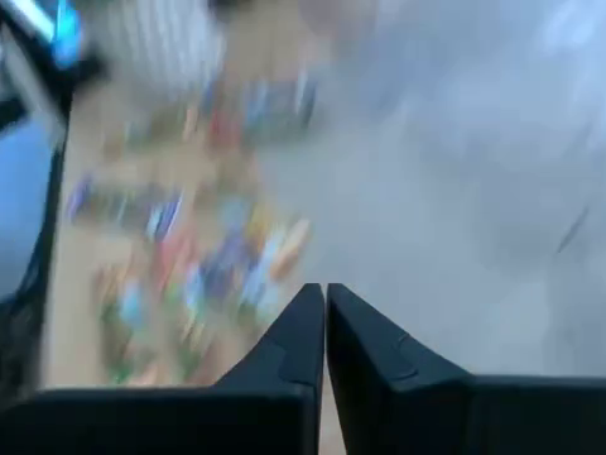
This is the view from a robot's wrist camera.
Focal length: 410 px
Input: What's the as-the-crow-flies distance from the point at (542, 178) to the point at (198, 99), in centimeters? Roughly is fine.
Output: 37
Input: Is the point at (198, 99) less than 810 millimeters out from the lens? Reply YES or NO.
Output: YES.
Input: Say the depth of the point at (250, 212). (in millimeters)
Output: 358
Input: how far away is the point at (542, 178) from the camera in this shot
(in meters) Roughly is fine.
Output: 0.29
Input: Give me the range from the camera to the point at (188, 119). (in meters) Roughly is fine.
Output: 0.47
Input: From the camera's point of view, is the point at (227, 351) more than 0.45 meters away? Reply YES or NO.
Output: NO.
